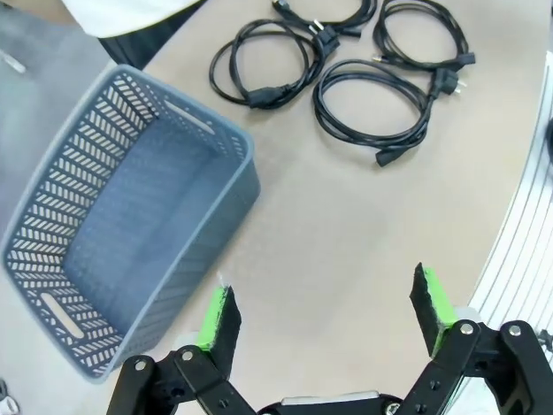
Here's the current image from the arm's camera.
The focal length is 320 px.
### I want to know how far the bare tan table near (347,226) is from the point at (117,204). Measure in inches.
The distance from the bare tan table near (347,226) to the point at (117,204) is 12.6 inches.

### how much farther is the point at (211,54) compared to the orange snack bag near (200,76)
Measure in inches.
I'd need a view that shows the orange snack bag, and this one doesn't.

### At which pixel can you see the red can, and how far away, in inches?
I can't answer that: there isn't a red can in the photo.

